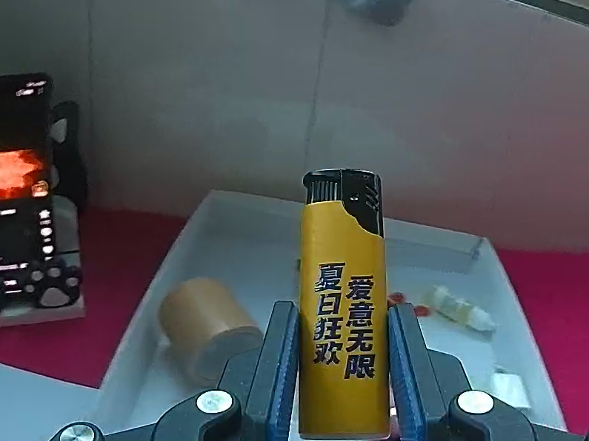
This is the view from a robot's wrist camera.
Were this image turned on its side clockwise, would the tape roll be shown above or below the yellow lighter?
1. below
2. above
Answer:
2
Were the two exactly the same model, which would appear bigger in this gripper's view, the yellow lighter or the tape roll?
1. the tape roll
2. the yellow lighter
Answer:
2
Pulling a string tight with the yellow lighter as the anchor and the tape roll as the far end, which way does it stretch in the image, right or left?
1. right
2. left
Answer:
2
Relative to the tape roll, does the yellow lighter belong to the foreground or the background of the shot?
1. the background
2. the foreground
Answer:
2
